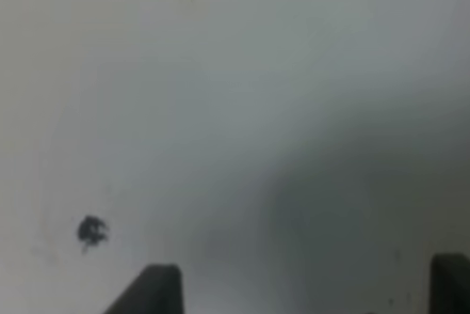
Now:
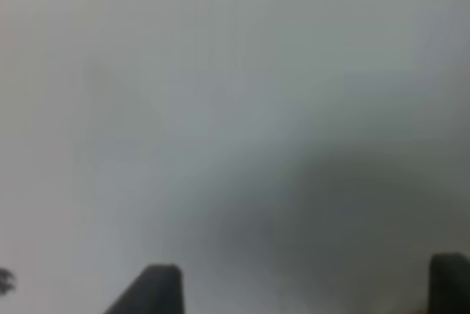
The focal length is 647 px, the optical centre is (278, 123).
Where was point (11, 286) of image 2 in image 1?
[103, 236]
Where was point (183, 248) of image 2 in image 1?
[288, 200]
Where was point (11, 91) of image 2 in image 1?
[98, 24]
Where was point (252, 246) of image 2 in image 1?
[363, 201]
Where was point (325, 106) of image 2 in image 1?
[444, 48]
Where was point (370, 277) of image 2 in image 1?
out of view
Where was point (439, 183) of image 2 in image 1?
out of view
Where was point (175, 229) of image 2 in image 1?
[278, 179]
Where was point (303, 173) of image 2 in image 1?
[419, 123]
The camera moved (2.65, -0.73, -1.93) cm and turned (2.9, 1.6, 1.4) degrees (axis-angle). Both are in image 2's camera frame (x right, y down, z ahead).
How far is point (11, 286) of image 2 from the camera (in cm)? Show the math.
In image 1: (103, 236)
Lens distortion: small
With the camera's turn undone = (103, 236) rotated by (-2.9, -1.6, -1.4) degrees = (85, 276)
Parallax in x = 85 − 11 = 74 px
Pixels from centre = 85 − 278 = -193 px
Depth = (focal length × move right − pixels from centre × move ahead) ÷ parallax = (647 × 2.65 − (-193) × (-1.93)) ÷ 74 = (1714.55 − 372.49) ÷ 74 = 1342.06 ÷ 74 = 18.1 cm
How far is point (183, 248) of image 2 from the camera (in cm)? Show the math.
In image 1: (288, 200)
Lens distortion: small
With the camera's turn undone = (288, 200) rotated by (-2.9, -1.6, -1.4) degrees = (272, 233)
Parallax in x = 272 − 183 = 89 px
Pixels from centre = 272 − 278 = -6 px
Depth = (focal length × move right − pixels from centre × move ahead) ÷ parallax = (647 × 2.65 − (-6) × (-1.93)) ÷ 89 = (1714.55 − 11.58) ÷ 89 = 1702.97 ÷ 89 = 19.1 cm
